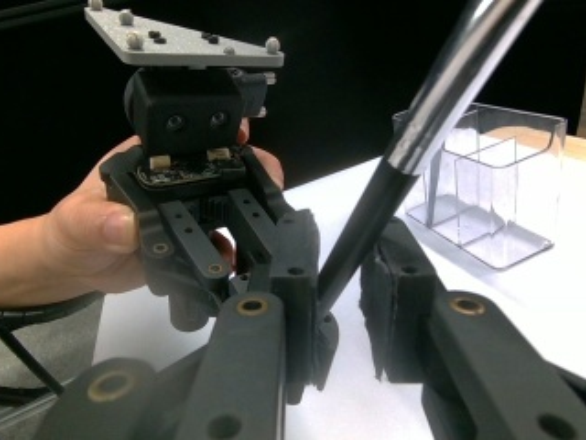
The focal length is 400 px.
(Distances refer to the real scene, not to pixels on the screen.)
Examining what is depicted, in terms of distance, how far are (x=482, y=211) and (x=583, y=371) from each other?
0.11 meters

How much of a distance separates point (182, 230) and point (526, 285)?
0.24m

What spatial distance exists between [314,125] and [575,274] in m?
0.66

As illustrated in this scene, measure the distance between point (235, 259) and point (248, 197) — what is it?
32 mm

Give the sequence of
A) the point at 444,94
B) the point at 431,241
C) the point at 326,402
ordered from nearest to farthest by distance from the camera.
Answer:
the point at 444,94 < the point at 326,402 < the point at 431,241

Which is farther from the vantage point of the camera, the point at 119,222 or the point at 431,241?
the point at 431,241

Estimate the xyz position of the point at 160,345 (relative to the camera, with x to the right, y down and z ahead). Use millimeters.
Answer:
(-103, 98, 312)

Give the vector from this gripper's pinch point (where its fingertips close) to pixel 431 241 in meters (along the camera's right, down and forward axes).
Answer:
(0.109, 0.012, 0.232)

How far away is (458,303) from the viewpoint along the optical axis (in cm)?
7.1

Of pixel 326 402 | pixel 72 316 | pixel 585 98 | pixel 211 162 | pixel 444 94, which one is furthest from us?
pixel 72 316

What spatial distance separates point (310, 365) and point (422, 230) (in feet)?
0.92

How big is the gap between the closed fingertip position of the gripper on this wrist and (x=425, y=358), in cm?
4.4

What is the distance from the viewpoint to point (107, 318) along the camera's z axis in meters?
0.36

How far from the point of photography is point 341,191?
1.543ft

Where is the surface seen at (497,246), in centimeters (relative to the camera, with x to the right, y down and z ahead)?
(14.9, 1.9, 28.5)

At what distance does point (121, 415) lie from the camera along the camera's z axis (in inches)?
2.02

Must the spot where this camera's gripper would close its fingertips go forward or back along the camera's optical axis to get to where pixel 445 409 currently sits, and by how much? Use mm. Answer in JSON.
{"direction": "back", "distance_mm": 44}

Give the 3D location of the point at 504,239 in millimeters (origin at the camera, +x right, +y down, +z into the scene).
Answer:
(154, 14, 285)

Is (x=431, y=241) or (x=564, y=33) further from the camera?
(x=564, y=33)

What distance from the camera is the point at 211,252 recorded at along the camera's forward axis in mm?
152

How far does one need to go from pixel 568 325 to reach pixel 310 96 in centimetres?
69.2

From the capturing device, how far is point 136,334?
0.33 meters

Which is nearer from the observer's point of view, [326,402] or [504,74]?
[326,402]

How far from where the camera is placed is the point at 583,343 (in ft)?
0.73

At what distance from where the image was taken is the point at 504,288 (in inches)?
10.78

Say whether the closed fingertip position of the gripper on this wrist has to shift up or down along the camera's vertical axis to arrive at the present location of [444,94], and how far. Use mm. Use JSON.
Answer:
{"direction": "up", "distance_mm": 26}

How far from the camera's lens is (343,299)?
1.003 feet
